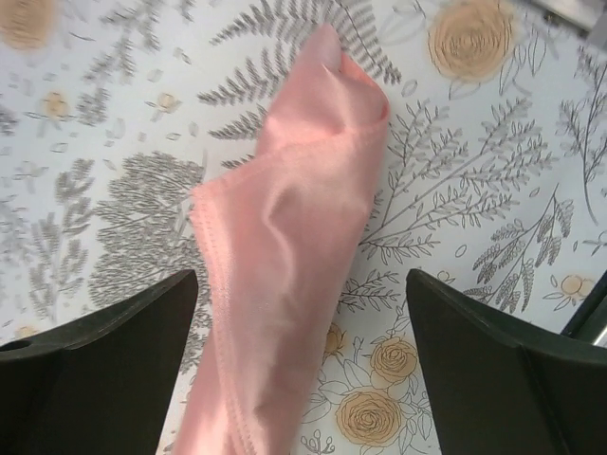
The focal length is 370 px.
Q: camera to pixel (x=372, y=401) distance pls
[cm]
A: 22.0
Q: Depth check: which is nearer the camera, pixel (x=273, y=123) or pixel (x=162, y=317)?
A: pixel (x=162, y=317)
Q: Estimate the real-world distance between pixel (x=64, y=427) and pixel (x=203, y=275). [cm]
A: 14.9
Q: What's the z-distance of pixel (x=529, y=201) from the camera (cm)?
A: 19.2
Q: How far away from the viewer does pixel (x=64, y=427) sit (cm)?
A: 6.9
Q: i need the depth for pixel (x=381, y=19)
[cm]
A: 18.4
